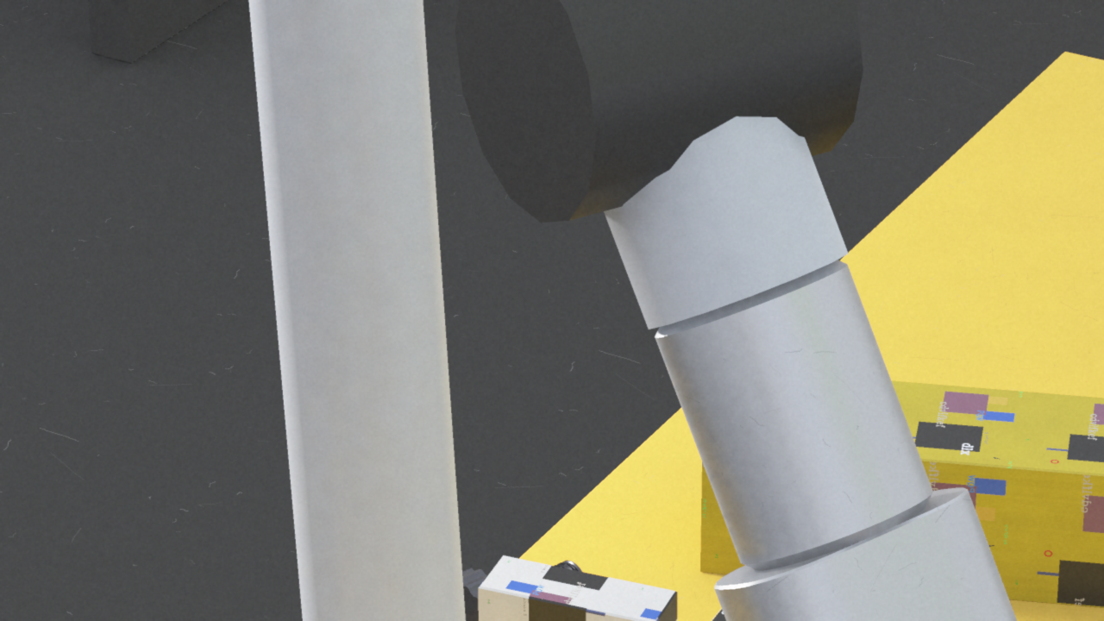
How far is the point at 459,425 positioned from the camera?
359.8 centimetres

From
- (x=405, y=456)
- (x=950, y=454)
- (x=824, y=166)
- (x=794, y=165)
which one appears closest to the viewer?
(x=794, y=165)

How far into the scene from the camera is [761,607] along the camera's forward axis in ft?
3.647

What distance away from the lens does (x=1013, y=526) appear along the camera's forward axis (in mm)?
1910

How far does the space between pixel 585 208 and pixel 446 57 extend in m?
3.168

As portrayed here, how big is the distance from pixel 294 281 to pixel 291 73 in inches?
3.05

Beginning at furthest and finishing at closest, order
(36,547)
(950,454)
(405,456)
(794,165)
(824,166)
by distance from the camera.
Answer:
(824,166) > (36,547) > (950,454) > (405,456) > (794,165)

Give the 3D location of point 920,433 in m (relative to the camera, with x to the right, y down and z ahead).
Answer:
(0.172, 0.057, 1.922)

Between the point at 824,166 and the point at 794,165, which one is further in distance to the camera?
the point at 824,166

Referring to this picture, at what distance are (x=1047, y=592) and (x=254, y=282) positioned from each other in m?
1.981

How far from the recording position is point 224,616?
333.1cm

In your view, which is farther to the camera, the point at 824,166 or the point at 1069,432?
the point at 824,166

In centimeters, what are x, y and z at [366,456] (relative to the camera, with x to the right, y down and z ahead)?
(-6.4, 5.1, 143.0)

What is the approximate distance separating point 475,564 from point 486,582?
160.3cm

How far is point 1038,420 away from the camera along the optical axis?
1.932 metres

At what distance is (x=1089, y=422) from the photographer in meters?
1.931

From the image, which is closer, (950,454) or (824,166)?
(950,454)

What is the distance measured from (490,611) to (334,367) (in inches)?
15.75

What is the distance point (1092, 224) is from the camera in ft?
7.426

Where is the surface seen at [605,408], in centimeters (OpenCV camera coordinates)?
(4.7, 8.6, 362.4)

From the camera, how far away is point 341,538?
144.5 cm

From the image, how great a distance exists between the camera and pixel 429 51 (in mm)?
4274

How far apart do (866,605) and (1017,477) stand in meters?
0.799
